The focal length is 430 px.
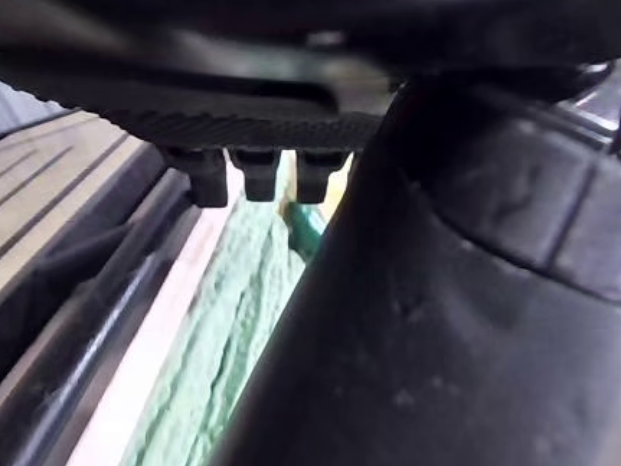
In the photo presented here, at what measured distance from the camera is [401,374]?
4.7 centimetres

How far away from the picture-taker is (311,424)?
47 millimetres

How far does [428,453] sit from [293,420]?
1.4cm

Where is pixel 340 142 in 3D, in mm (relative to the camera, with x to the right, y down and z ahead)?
(6, -17, 83)

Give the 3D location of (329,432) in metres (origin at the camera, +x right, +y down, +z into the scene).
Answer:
(0.002, 0.021, 0.046)

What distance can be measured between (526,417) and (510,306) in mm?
11

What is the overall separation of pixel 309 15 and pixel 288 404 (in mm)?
43

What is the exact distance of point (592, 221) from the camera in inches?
1.94

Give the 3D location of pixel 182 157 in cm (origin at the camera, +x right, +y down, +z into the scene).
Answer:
(-3.8, -2.2, 12.4)

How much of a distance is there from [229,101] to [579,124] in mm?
43

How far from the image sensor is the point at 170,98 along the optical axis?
0.196ft

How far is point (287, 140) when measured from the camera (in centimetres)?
8.1

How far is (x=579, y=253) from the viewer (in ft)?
0.163

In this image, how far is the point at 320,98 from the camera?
6.0 cm

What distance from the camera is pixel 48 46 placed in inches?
1.94

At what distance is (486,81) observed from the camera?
55 mm

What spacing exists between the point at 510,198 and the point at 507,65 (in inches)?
0.62

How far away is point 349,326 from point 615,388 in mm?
27
